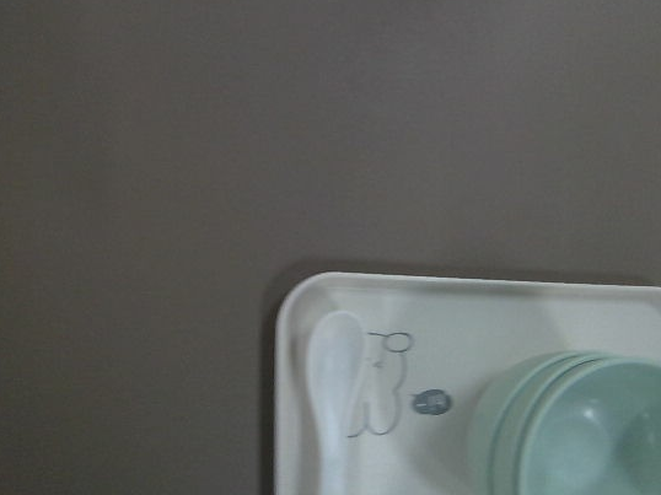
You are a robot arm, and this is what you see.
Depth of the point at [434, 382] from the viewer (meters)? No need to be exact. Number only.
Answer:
0.36
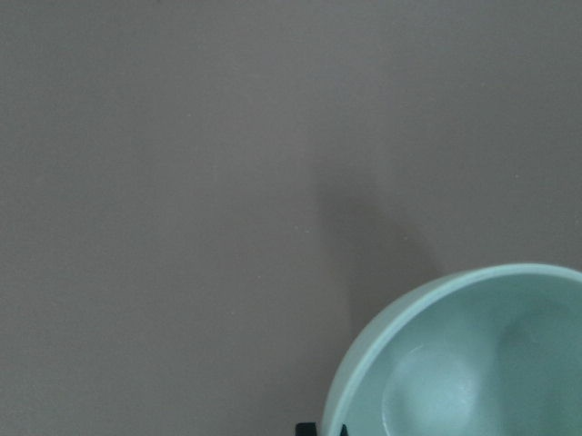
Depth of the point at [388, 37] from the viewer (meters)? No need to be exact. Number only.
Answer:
0.20
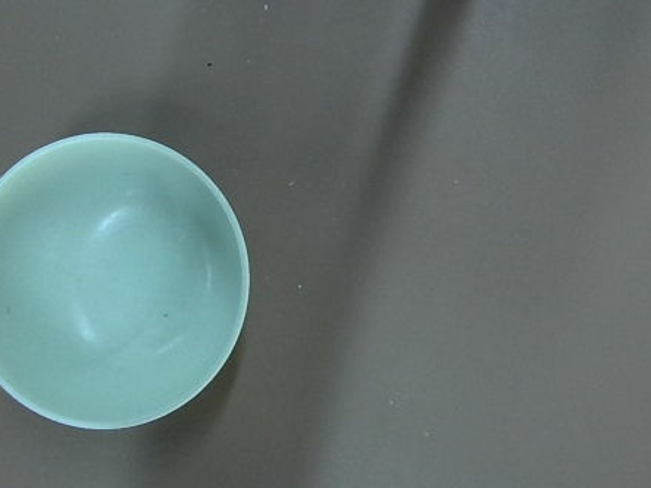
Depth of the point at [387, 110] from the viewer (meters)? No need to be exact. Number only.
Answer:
0.36
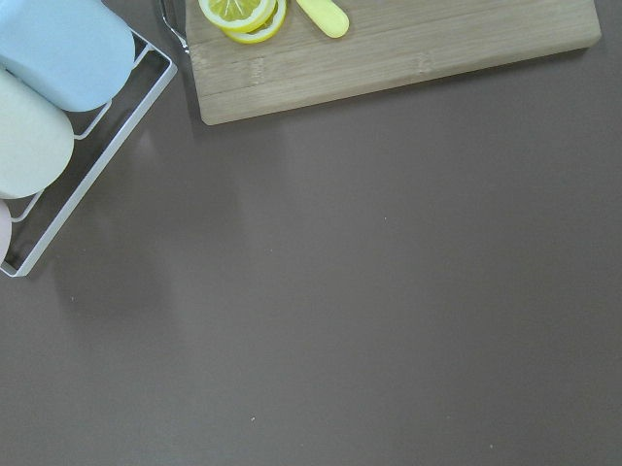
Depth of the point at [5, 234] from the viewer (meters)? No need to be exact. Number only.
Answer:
0.32
